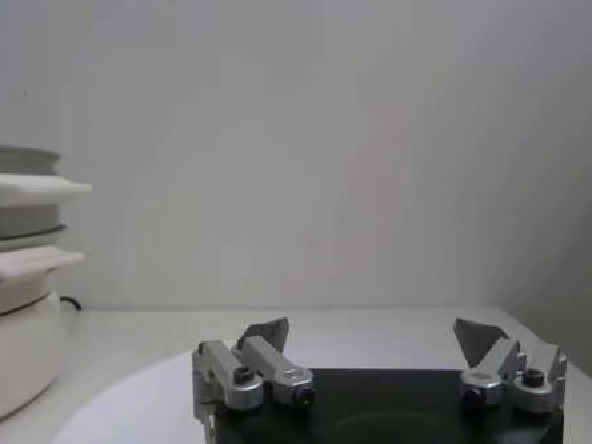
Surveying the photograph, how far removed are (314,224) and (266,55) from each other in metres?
0.26

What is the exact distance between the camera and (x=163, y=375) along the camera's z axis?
387mm

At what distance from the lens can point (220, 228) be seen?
0.69m

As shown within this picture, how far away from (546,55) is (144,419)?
67.5 centimetres

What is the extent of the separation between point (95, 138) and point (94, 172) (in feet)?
0.17

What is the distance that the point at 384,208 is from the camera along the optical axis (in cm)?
65.7

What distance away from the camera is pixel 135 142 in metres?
0.69

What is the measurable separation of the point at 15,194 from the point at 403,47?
20.34 inches

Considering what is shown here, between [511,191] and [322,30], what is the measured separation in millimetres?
369

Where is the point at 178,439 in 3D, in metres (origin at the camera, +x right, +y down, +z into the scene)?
(-0.081, 0.152, 0.319)

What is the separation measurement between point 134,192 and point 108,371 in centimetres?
30.6

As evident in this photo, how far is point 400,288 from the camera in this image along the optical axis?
666 millimetres

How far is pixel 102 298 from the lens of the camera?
719 mm

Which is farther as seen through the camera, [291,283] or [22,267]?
[291,283]

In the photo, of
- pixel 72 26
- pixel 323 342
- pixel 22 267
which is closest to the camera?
pixel 22 267

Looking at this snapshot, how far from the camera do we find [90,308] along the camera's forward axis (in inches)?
28.38

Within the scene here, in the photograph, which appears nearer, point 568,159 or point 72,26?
point 568,159

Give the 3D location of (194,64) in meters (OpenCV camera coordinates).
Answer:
(-0.146, -0.230, 0.672)

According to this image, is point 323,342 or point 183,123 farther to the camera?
point 183,123

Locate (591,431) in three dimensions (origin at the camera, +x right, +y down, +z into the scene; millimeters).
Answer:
(217, 154, 296)

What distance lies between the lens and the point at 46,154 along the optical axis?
0.41 metres

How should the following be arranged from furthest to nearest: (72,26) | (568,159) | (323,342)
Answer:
1. (72,26)
2. (568,159)
3. (323,342)

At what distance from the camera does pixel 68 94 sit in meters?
0.70
